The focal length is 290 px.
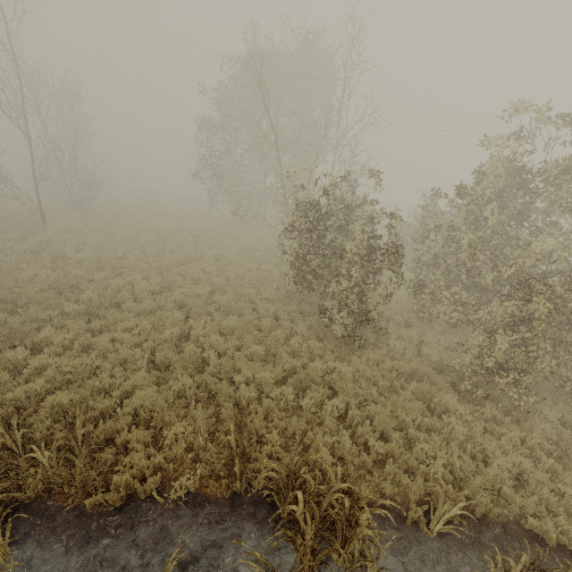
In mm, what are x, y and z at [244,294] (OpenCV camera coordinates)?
(-1706, 349, 11742)

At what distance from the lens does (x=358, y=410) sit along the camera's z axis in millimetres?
6977

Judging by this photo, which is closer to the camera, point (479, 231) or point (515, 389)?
point (515, 389)

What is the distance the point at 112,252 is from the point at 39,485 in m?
13.6

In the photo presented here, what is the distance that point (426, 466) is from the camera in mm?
5762

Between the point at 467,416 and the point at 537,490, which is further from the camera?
the point at 467,416

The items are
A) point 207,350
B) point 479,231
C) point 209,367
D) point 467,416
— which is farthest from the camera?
point 479,231

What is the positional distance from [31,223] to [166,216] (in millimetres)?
9292

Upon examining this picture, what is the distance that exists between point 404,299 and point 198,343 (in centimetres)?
907

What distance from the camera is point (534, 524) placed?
4.81m

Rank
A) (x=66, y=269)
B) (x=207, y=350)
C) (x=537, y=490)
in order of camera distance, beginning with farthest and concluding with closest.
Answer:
(x=66, y=269), (x=207, y=350), (x=537, y=490)

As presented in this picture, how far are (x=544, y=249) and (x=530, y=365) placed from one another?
4670 millimetres

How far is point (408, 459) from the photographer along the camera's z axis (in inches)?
220

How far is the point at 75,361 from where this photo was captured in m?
6.71

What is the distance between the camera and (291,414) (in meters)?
6.69

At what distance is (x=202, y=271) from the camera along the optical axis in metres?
13.9

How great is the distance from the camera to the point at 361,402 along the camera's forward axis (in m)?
6.81

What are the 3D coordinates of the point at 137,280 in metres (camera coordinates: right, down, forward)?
(-5.99, -0.23, 11.52)

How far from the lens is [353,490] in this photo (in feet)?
12.7

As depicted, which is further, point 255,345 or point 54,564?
point 255,345

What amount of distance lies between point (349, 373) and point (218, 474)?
3654 millimetres

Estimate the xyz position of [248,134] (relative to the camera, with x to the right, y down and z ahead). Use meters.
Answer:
(-3.00, -11.97, 22.59)
